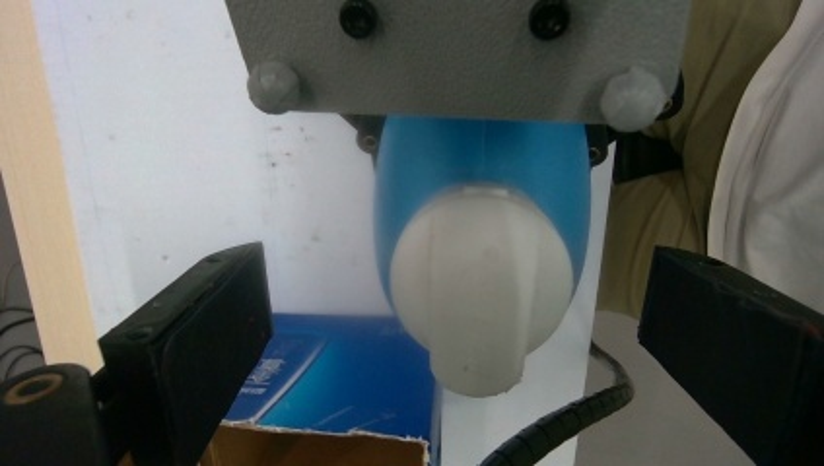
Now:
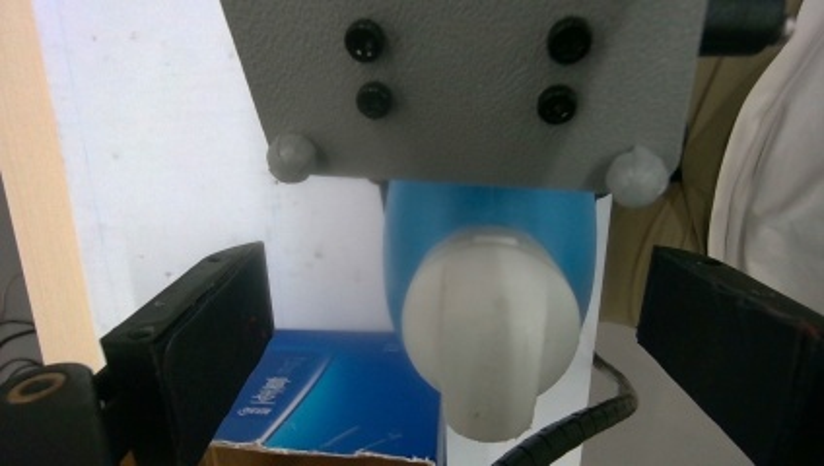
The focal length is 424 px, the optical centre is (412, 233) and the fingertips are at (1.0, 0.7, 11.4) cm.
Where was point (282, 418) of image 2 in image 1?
[277, 397]
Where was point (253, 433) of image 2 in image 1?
[247, 412]
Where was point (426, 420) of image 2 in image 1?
[421, 401]
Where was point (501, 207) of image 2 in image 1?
[492, 162]
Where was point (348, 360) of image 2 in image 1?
[344, 343]
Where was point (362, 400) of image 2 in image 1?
[357, 382]
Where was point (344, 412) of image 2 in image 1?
[339, 393]
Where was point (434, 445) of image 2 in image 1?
[428, 426]
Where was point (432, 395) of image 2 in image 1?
[427, 377]
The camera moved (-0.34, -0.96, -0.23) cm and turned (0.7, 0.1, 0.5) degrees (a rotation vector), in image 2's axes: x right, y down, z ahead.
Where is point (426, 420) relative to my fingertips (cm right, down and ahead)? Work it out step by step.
Same point in image 1: (421, 401)
Lens distortion: small
Corrected for the turn = (421, 401) rotated by (-0.7, -0.1, -0.5) degrees = (422, 407)
Parallax in y = 407 - 420 = -13 px
Pixels from centre = 407 - 233 = 174 px
Depth = (focal length * move down - pixels from centre * move ahead) / parallax = (424 * (-0.96) - 174 * (-0.23)) / (-13) = (-407.04 - (-40.02)) / (-13) = -367.02 / (-13) = 28.2 cm
Right of the camera = (x - centre x) * depth / focal length = (426 - 412) * 28.2 / 424 = 0.9 cm
Down from the camera = (y - centre y) * depth / focal length = (420 - 233) * 28.2 / 424 = 12.4 cm
From the fingertips = (right, down, depth) - fingertips = (0.9, 12.4, 28.2) - (1.0, 0.7, 11.4) = (-0.1, 11.7, 16.8) cm
Would the fingertips close on that exact spot? no
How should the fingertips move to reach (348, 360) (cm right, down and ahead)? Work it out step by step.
Same point in image 1: (344, 343)
Lens distortion: small
Corrected for the turn = (344, 343) rotated by (-0.7, -0.1, -0.5) degrees = (344, 349)
Parallax in y = 349 - 360 = -11 px
Pixels from centre = 349 - 233 = 116 px
Depth = (focal length * move down - pixels from centre * move ahead) / parallax = (424 * (-0.96) - 116 * (-0.23)) / (-11) = (-407.04 - (-26.68)) / (-11) = -380.36 / (-11) = 34.6 cm
Right of the camera = (x - centre x) * depth / focal length = (348 - 412) * 34.6 / 424 = -5.2 cm
Down from the camera = (y - centre y) * depth / focal length = (360 - 233) * 34.6 / 424 = 10.4 cm
From the fingertips = (right, down, depth) - fingertips = (-5.2, 10.4, 34.6) - (1.0, 0.7, 11.4) = (-6.2, 9.7, 23.2) cm
Would the fingertips close on that exact spot? no
